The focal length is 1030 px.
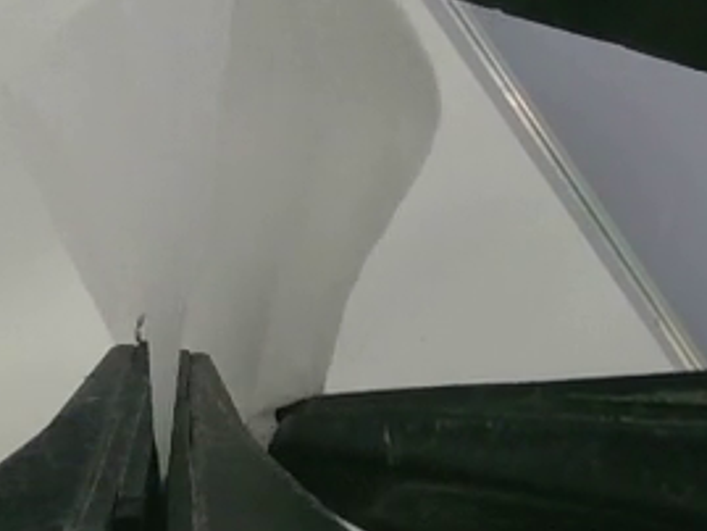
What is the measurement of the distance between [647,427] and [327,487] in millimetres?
34

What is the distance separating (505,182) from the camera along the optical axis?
0.66m

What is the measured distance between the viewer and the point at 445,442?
0.311 ft

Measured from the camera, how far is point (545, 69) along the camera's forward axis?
2.369ft

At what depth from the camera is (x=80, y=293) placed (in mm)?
500

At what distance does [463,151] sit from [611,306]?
13.4 cm

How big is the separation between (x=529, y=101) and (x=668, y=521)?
65.5 centimetres

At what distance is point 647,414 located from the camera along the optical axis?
0.09 m

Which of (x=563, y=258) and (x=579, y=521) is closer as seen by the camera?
(x=579, y=521)

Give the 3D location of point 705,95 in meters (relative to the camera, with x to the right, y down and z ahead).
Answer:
(0.213, -0.105, 0.667)

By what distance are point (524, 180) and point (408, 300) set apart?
5.08 inches

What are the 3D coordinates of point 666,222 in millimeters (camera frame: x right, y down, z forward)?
(206, -29, 726)

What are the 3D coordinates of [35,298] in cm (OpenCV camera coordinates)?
(-15.6, 1.6, 48.9)

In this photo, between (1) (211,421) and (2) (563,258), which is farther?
(2) (563,258)

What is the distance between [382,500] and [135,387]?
3.4 centimetres

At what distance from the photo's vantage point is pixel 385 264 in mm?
597

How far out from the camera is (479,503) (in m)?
0.10

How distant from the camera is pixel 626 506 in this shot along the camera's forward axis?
8.6 cm

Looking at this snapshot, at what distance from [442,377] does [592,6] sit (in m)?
0.45

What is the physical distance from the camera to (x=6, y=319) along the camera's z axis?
479 millimetres
